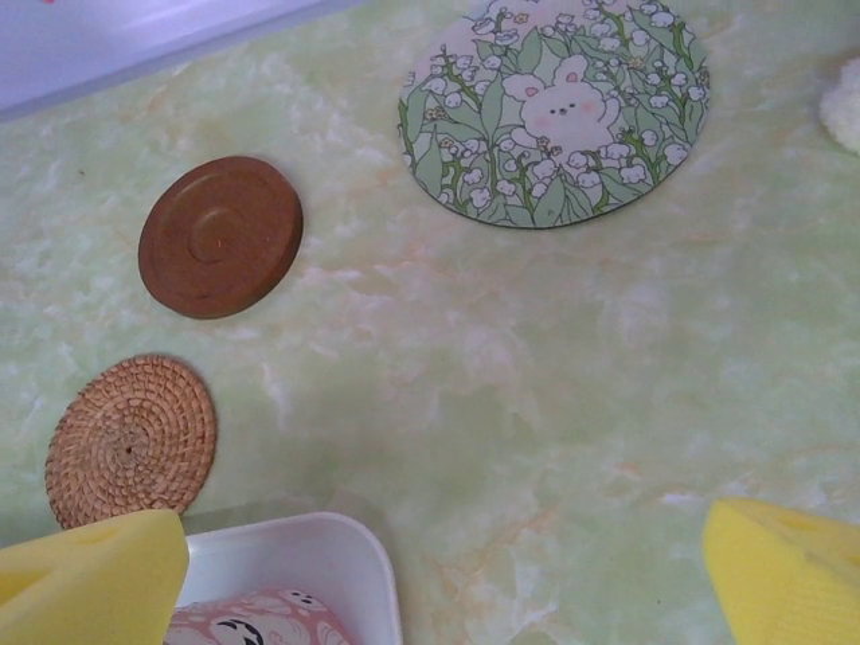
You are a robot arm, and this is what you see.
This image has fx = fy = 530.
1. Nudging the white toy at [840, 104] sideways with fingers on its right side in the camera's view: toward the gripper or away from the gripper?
toward the gripper
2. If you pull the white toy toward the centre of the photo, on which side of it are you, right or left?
left
